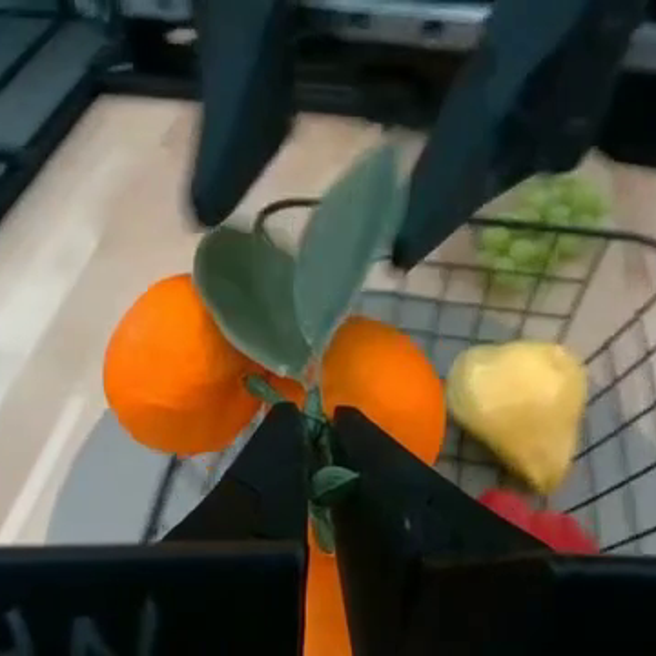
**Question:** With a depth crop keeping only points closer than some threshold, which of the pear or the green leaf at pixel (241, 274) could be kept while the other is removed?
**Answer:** the green leaf

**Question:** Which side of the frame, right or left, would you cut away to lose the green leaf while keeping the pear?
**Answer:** left

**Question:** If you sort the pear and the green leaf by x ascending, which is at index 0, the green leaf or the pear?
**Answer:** the green leaf

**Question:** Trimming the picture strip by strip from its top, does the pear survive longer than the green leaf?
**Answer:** yes

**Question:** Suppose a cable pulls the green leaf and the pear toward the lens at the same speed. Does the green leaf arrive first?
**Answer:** yes

